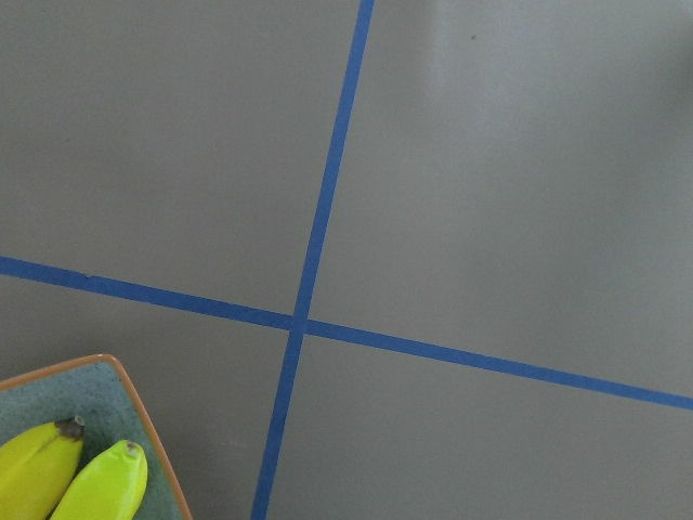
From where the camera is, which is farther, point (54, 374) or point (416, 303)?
point (416, 303)

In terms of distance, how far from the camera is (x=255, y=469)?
1.071 feet

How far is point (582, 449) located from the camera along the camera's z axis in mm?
401

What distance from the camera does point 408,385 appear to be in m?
0.36

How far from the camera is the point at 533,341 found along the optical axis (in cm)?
39.5

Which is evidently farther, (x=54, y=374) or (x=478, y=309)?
(x=478, y=309)

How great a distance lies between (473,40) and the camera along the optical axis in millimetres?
397

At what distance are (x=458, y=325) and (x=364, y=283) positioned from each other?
8.1 cm

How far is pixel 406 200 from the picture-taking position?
0.37 metres

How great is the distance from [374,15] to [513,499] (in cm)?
37.8

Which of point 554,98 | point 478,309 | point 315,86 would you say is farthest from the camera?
point 554,98

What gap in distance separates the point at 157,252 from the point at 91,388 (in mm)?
98

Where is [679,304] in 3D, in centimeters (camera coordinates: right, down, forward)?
(29.3, 3.8, 44.1)

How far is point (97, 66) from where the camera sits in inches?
12.42

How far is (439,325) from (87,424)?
235 millimetres

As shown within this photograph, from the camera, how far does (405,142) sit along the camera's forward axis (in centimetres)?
37.4

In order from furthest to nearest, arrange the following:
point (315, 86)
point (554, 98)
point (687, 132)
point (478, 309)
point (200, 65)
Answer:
point (687, 132) > point (554, 98) > point (478, 309) > point (315, 86) > point (200, 65)

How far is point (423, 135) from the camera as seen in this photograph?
0.38 m

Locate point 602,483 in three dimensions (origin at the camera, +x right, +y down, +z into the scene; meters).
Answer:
(0.207, 0.179, 0.404)

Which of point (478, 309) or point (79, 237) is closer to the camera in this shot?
point (79, 237)

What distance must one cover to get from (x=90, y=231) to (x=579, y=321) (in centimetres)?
36.7

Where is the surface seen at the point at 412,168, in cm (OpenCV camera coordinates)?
(4.9, -7.0, 37.4)

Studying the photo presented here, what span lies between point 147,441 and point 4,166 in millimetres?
184
